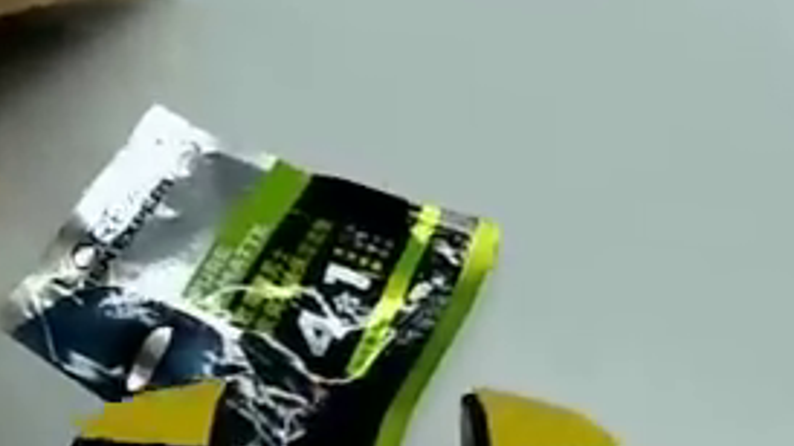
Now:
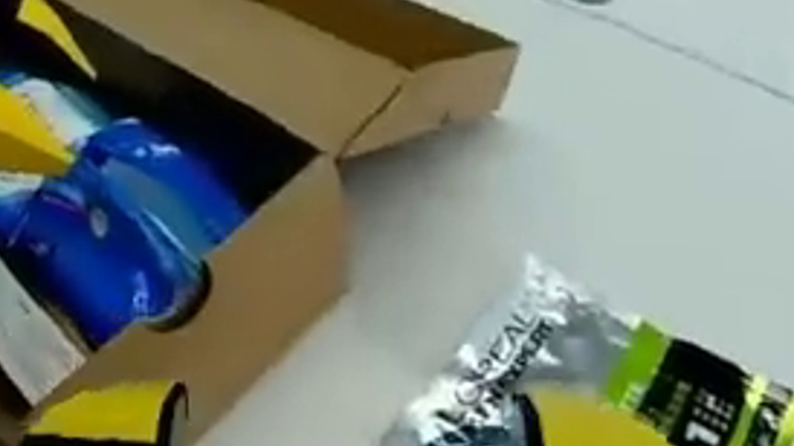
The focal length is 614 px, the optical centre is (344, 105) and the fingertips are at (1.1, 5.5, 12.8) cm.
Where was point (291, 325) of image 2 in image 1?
out of view
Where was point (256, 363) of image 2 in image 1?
out of view
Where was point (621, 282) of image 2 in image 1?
[258, 126]
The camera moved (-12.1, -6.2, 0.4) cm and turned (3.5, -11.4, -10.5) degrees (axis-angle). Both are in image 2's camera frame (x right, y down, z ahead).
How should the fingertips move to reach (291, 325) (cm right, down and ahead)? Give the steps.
In image 1: out of view, so can't triangulate
Depth by eye: about 24.8 cm
Right of the camera: about -2.3 cm
Down from the camera: about 9.4 cm
Offset = (right, down, depth) - fingertips = (-2.3, 9.4, 24.8) - (1.1, 5.5, 12.8) = (-3.4, 3.9, 12.0) cm
Between the fingers? no
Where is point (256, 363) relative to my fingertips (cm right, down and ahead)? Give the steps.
In image 1: out of view, so can't triangulate
Depth by eye: about 23.8 cm
Right of the camera: about -3.7 cm
Down from the camera: about 10.8 cm
Offset = (right, down, depth) - fingertips = (-3.7, 10.8, 23.8) - (1.1, 5.5, 12.8) = (-4.8, 5.3, 11.0) cm
Between the fingers? no
